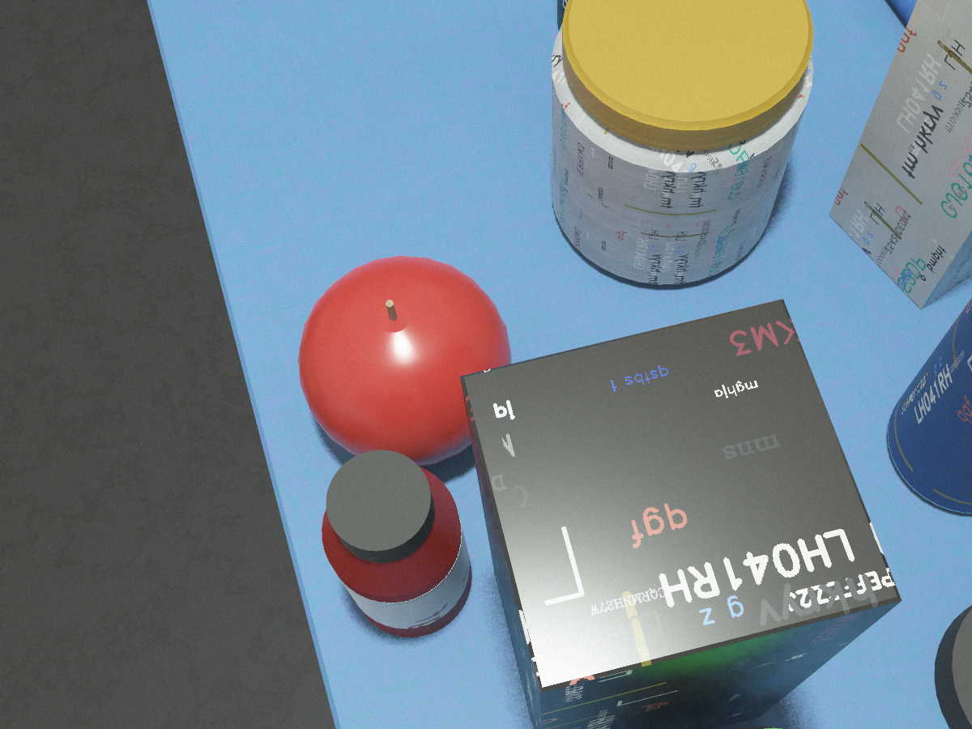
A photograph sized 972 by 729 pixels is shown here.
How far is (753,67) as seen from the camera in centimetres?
36.9

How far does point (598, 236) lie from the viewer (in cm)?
43.4

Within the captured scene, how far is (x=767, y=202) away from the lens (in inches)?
16.69

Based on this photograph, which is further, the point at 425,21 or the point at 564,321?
the point at 425,21

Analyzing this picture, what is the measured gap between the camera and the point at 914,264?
0.43m

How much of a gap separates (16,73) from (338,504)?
1462 mm

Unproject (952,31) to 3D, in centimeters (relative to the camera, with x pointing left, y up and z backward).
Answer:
(-13.9, 9.9, -34.6)

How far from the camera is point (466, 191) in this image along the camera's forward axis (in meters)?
0.48

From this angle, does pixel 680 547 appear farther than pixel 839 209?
No

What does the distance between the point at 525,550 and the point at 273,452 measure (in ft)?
0.71

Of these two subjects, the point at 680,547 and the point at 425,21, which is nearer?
the point at 680,547

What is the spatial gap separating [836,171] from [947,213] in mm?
81

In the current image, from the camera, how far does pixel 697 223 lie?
16.07 inches

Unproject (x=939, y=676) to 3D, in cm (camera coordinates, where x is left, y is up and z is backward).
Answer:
(-15.0, -10.3, -38.4)

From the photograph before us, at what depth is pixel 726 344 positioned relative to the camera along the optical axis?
25.4 centimetres

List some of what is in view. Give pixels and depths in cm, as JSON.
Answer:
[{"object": "jar", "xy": [675, 129], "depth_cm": 36.4}, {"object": "box", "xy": [671, 524], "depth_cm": 23.8}]

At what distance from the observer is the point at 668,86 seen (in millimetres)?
368

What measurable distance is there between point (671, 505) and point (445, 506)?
12.2 cm
